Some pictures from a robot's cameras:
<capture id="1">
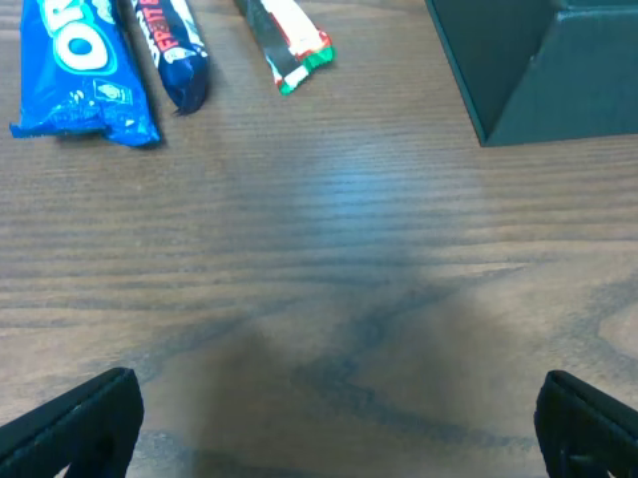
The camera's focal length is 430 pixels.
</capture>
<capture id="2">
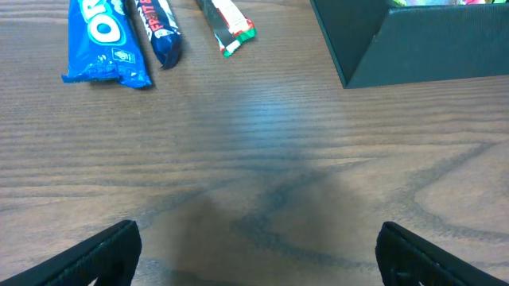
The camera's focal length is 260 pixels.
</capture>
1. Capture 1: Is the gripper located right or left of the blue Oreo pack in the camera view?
Right.
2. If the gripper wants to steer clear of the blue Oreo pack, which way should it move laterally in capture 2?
Right.
